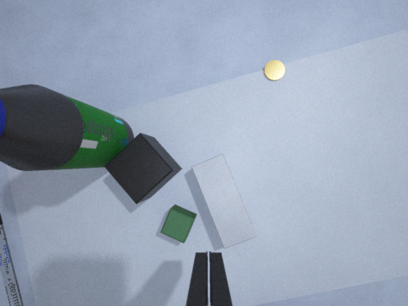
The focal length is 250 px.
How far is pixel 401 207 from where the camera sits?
0.21 metres

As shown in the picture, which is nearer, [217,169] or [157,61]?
[217,169]

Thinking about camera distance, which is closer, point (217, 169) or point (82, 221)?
point (217, 169)

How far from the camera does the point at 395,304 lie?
214 millimetres

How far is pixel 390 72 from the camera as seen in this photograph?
0.715 ft

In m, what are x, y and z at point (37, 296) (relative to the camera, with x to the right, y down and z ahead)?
(-0.165, 0.143, 0.243)

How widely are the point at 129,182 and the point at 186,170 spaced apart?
0.06 m

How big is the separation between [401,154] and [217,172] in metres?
0.16

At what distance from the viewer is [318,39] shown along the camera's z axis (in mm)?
228

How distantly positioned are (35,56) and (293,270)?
0.33 meters

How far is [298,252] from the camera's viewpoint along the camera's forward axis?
220 mm

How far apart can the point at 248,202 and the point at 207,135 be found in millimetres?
74

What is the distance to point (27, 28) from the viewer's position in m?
0.26

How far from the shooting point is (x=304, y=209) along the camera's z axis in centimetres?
22.1

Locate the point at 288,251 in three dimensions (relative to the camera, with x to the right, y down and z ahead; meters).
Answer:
(0.076, 0.088, 0.221)

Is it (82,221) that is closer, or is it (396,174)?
(396,174)

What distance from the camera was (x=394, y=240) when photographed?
213mm

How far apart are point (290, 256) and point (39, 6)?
351 mm

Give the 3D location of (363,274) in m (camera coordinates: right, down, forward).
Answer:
(0.139, 0.106, 0.215)

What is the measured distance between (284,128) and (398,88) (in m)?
0.10

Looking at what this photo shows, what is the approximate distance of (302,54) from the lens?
229 mm
